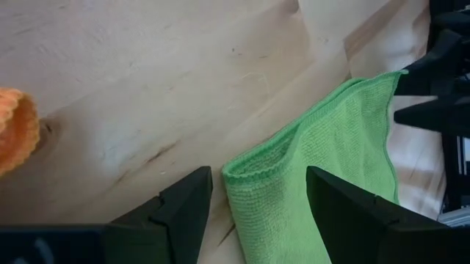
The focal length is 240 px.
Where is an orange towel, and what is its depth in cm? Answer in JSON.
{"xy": [18, 114], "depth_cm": 6.5}
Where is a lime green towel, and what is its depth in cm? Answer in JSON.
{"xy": [333, 139], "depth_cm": 17.5}
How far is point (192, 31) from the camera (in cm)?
10.2
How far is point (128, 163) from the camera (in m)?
0.087
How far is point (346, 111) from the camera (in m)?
0.186
